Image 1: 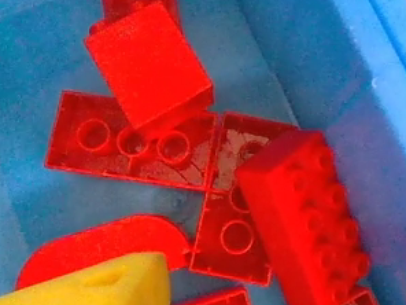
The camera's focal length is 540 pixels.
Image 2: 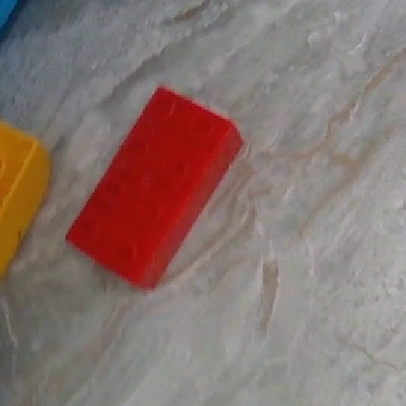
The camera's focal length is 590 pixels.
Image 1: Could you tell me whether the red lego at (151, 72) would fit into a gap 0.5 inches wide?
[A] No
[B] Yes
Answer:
A
